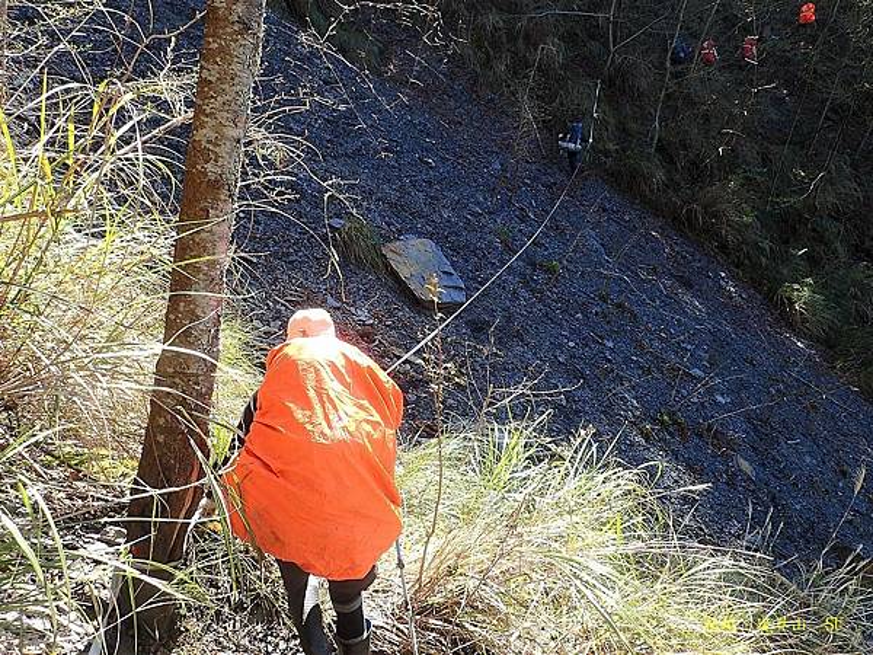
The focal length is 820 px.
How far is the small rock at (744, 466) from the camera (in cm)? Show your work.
Edges: (734, 458), (755, 475)
Actual size ≈ 17.7 cm
Size in the image = sqrt((755 - 734)^2 + (475 - 458)^2) = 27 px
Depth = focal length * actual size / size in the image = 820 * 17.7 / 27 = 537.6 cm
